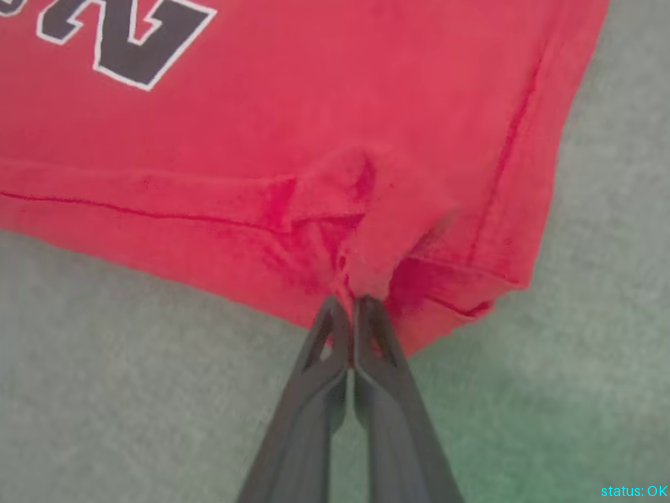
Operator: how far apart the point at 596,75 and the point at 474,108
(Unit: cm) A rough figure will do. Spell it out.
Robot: Five centimetres.
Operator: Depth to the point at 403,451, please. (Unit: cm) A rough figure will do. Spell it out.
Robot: Six centimetres.
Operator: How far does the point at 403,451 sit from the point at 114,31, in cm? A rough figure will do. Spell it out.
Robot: Eighteen centimetres.
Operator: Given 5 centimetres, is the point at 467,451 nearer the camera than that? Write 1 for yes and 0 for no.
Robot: 0
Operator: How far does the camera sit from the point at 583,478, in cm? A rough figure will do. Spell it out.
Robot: Eleven centimetres.
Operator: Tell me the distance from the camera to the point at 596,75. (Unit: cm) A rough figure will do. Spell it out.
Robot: Fifteen centimetres.
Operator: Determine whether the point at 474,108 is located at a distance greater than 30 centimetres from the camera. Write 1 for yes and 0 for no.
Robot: 0
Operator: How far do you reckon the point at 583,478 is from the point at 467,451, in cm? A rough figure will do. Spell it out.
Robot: Three centimetres.
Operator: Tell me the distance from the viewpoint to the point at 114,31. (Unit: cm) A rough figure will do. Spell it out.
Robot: Sixteen centimetres.
